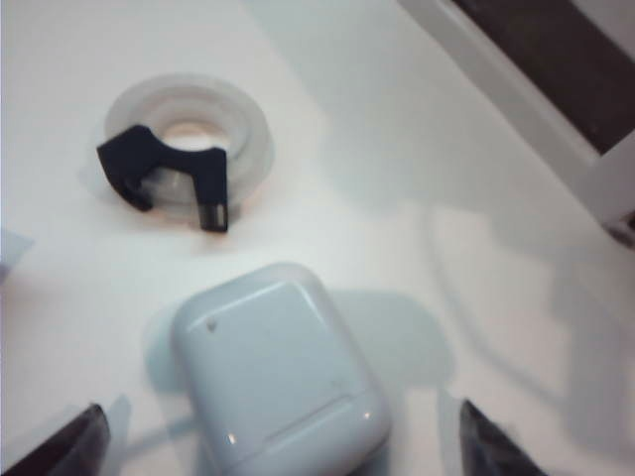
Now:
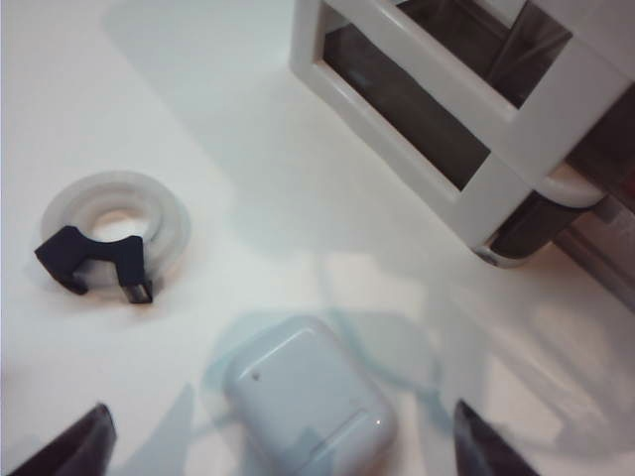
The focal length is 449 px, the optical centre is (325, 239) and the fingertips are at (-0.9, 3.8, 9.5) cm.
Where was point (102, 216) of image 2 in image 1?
[175, 126]
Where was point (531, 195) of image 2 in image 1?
out of view
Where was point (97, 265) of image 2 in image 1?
[171, 176]
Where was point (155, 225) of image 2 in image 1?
[239, 142]
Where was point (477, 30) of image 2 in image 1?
out of view
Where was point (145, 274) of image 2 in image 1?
[227, 194]
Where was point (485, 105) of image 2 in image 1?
out of view
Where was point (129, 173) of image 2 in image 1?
[213, 78]
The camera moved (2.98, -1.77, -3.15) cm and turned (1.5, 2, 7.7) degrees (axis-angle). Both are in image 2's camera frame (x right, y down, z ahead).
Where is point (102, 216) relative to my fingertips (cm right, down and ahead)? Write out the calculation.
In image 1: (175, 126)
Lens distortion: small
Without the rotation = (175, 126) rotated by (-1.5, -2, -7.7) degrees = (145, 159)
Disparity in y = 159 − 216 = -57 px
Pixels from centre = 159 − 239 = -80 px
Depth = (focal length × move down − pixels from centre × move ahead) / disparity = (449 × (-1.77) − (-80) × (-3.15)) / (-57) = (-794.73 − 252) / (-57) = -1046.73 / (-57) = 18.4 cm
Right of the camera = (x − centre x) × depth / focal length = (102 − 325) × 18.4 / 449 = -9.1 cm
Down from the camera = (y − centre y) × depth / focal length = (216 − 239) × 18.4 / 449 = -0.9 cm
From the fingertips = (right, down, depth) − fingertips = (-9.1, -0.9, 18.4) − (-0.9, 3.8, 9.5) = (-8.2, -4.7, 8.9) cm
If I closed now, would that point be between the fingertips? no
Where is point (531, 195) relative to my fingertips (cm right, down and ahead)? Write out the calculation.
In image 1: out of view, so can't triangulate
Depth ≈ 16.7 cm
Right of the camera = (x − centre x) × depth / focal length = (531 − 325) × 16.7 / 449 = 7.7 cm
Down from the camera = (y − centre y) × depth / focal length = (195 − 239) × 16.7 / 449 = -1.6 cm
From the fingertips = (right, down, depth) − fingertips = (7.7, -1.6, 16.7) − (-0.9, 3.8, 9.5) = (8.6, -5.4, 7.2) cm
If I closed now, would that point be between the fingertips? no
